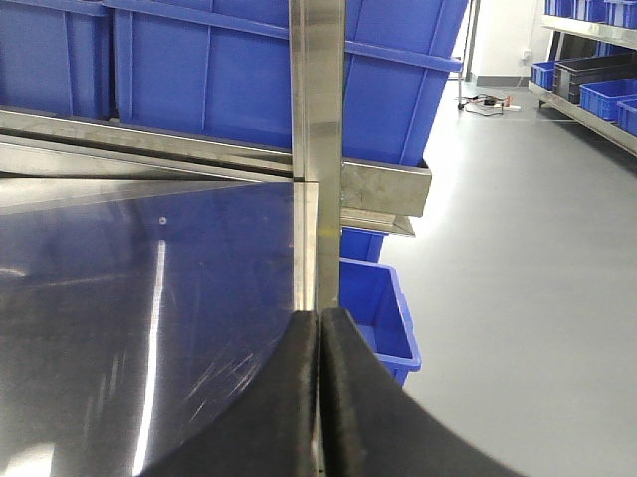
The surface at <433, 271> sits 191.8 cm from the camera.
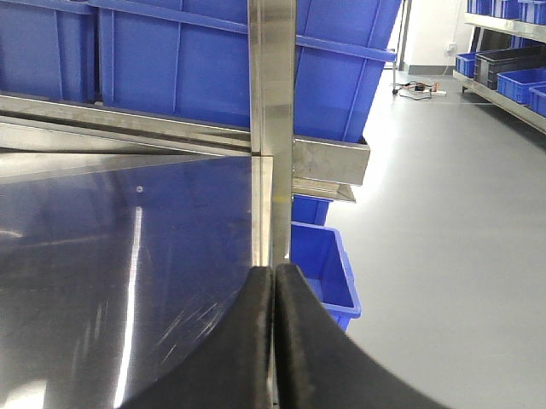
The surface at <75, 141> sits 66.1 cm from the camera.
